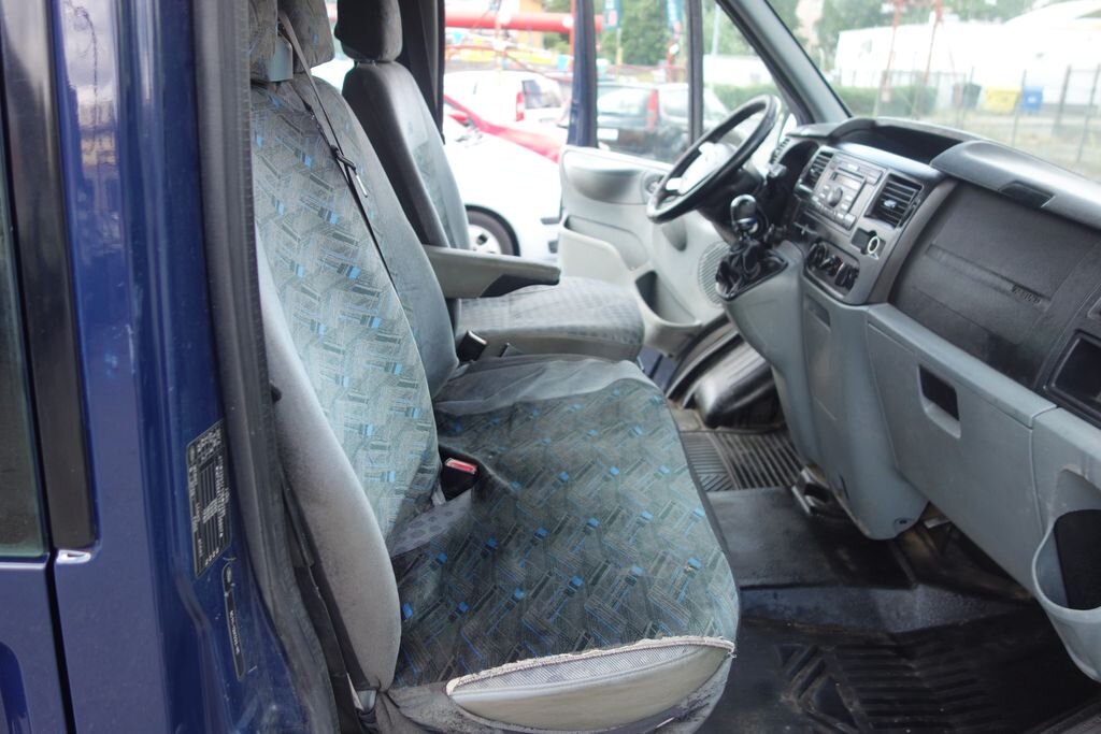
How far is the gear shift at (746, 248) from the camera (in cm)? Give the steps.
Endpoints: (749, 193), (728, 301)
Real size ≈ 21.2 cm
Size in the image = √((749 − 728)² + (301 − 193)²) = 110 px
Focal length ≈ 860 px
Distance from the camera = focal length × real size ÷ size in the image = 860 × 21.2 ÷ 110 = 165.7 cm
